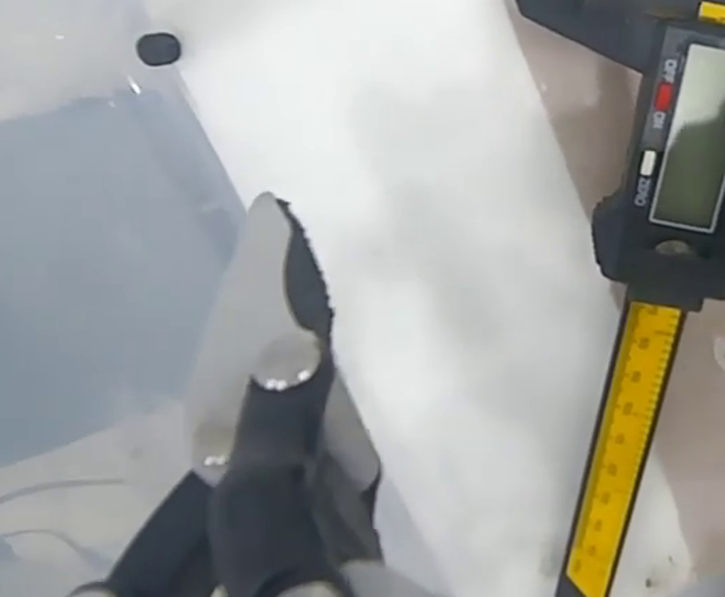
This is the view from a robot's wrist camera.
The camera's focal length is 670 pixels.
From the camera's point of view, is point (215, 54) more than 97 millimetres away?
1: No 2: Yes
Answer:
2
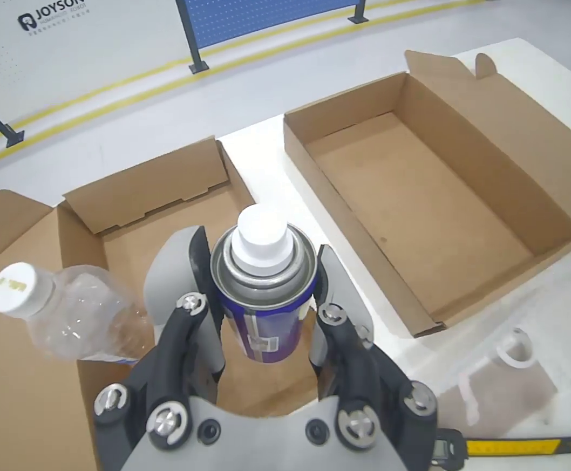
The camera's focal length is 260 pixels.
From the camera's point of view, is point (326, 117) more than 200 millimetres away?
1: Yes 2: No
Answer:
1
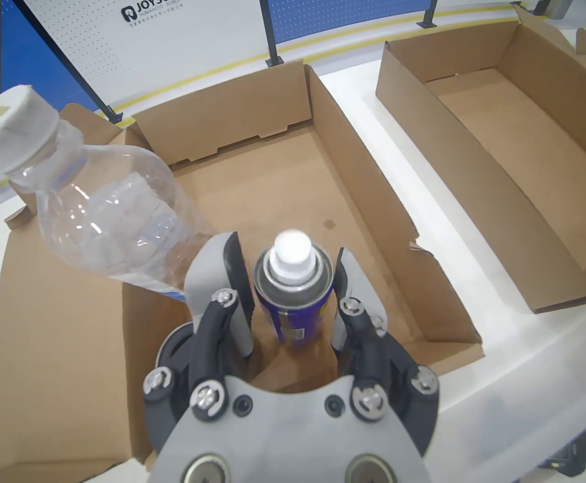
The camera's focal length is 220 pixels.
From the camera's point of view, is the blue spray can at pixel (293, 302) more than 180 millimetres away?
1: Yes 2: No
Answer:
2
